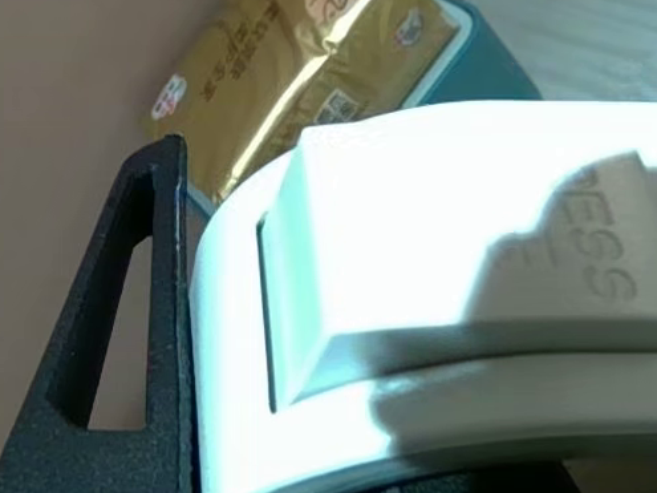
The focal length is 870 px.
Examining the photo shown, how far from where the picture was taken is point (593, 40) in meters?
0.53

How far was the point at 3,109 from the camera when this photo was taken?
426 mm

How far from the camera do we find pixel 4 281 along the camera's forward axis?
0.48 metres

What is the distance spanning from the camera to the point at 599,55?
52.9 cm

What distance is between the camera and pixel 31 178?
18.13 inches

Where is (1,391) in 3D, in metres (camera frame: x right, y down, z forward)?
(-0.206, 0.093, 0.527)

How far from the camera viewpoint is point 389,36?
16.22 inches

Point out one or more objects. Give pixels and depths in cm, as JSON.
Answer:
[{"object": "gold packet", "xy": [300, 53], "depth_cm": 39.6}]

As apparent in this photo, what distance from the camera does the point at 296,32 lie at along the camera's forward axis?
0.40 metres

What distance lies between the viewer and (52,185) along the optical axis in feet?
1.55
